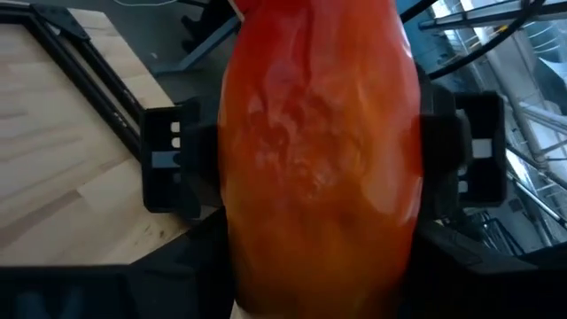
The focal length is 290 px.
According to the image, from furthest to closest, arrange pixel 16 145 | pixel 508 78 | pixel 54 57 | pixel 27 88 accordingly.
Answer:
pixel 508 78
pixel 54 57
pixel 27 88
pixel 16 145

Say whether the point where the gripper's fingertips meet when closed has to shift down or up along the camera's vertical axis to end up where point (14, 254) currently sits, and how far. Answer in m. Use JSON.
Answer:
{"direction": "down", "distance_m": 0.079}

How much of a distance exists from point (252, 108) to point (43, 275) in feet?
0.162

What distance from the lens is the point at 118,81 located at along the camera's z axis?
53.0 cm

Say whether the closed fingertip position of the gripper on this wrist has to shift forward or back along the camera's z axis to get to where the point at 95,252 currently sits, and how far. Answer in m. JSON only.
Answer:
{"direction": "forward", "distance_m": 0.256}

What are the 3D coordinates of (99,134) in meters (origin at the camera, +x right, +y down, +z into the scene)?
(-0.300, -0.045, 0.460)

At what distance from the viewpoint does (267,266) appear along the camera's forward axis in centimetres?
7.0

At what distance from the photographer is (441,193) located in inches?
3.28

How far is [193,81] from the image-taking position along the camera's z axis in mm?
2409

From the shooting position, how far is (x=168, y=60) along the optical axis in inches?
88.68

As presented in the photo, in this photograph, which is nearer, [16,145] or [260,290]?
[260,290]

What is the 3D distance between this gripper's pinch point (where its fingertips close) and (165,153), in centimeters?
9.8

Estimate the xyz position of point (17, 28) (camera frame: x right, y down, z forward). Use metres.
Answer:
(-0.404, -0.201, 0.430)

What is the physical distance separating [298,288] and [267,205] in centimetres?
2.1

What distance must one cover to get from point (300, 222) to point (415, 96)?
4.3cm

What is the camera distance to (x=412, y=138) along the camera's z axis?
72 millimetres

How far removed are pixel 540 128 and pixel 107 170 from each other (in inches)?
193.34

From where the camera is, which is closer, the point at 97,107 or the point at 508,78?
the point at 97,107

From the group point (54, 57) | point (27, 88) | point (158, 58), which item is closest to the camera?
point (27, 88)

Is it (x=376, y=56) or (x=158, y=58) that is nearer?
(x=376, y=56)

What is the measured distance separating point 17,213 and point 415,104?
42.1 centimetres

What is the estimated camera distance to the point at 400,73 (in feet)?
0.229

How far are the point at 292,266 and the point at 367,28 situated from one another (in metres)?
0.059

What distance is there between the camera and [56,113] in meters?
0.415

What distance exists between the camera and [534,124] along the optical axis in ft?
12.289

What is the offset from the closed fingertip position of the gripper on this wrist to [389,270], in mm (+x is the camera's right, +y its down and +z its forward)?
(16, 8, -38)

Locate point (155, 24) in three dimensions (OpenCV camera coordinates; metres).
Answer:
(-1.068, -1.132, 2.337)
